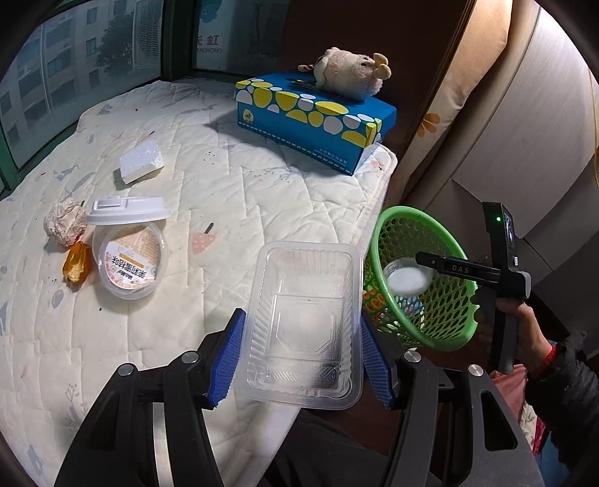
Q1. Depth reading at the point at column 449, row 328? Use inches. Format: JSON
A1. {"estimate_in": 14.0}

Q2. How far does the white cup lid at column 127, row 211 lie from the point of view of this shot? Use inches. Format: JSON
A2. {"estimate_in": 5.9}

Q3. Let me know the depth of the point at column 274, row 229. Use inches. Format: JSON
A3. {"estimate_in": 9.4}

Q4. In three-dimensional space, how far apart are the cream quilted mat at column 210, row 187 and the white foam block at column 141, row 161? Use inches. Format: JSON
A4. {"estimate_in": 4.3}

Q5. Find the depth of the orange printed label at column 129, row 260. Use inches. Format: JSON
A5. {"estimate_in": 6.2}

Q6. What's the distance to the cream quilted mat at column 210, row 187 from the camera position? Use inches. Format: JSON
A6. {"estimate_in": 10.1}

